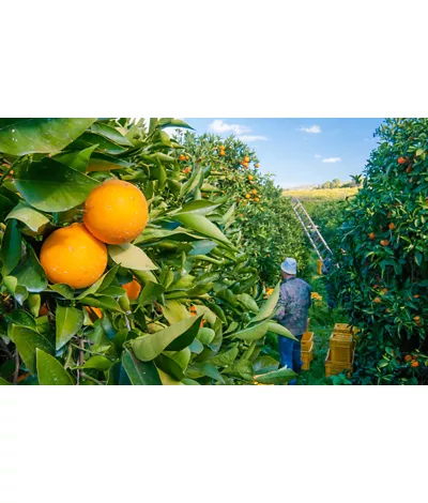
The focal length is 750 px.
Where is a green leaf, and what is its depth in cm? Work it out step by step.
Pixel: (52, 185)
Edge pixels: (15, 180), (93, 188)
Apparent span = √((93 - 15)² + (188 - 180)²) = 78 px
Actual span ≈ 8.9 cm
Depth = focal length · actual span / apparent span = 750 · 8.9 / 78 = 85.6 cm
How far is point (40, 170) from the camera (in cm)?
84.1
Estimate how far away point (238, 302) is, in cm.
102.0
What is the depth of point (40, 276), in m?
0.854
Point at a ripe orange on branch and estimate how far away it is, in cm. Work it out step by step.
Pixel: (73, 257)
Edge pixels: (42, 247), (106, 265)
Apparent span = √((106 - 42)² + (265 - 247)²) = 66 px
Actual span ≈ 7.7 cm
Depth = focal length · actual span / apparent span = 750 · 7.7 / 66 = 87.5 cm
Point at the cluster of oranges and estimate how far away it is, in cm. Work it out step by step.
Pixel: (93, 235)
Edge pixels: (54, 283), (138, 188)
Apparent span = √((138 - 54)² + (283 - 188)²) = 127 px
Actual span ≈ 14.7 cm
Depth = focal length · actual span / apparent span = 750 · 14.7 / 127 = 86.8 cm
